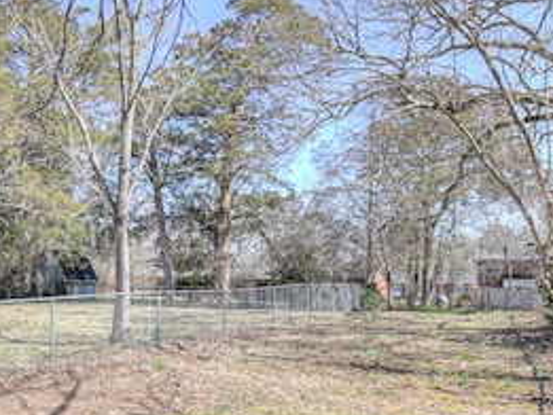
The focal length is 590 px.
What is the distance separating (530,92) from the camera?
843 centimetres

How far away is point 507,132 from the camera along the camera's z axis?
9.25 metres

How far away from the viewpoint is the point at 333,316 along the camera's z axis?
18.5 m

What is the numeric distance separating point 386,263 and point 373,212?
495 centimetres

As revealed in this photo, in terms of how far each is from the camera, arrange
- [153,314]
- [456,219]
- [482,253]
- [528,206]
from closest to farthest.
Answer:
1. [528,206]
2. [153,314]
3. [456,219]
4. [482,253]

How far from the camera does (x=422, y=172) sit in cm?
1238

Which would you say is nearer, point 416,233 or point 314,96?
point 314,96

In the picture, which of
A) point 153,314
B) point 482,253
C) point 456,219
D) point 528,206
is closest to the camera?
point 528,206

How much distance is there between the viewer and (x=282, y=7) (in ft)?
67.5

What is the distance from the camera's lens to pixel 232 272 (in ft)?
92.2

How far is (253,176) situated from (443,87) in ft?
51.6

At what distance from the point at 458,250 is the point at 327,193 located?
10.7 meters

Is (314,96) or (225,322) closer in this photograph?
(314,96)

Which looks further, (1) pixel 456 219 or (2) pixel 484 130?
(1) pixel 456 219

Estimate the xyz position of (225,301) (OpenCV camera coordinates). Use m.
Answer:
(-1.03, 1.86, 11.66)

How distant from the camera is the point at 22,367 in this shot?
694 centimetres

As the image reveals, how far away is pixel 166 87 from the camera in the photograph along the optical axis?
39.1ft

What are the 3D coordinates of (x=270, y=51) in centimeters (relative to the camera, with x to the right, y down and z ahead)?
(-23, -276, 1144)

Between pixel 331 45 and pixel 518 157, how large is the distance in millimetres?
2810

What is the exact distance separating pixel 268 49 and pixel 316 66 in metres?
3.39

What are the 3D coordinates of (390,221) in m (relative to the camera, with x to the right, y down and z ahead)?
(4.33, 0.70, 26.11)

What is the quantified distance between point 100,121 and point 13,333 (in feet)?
25.6

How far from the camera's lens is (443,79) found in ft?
27.7
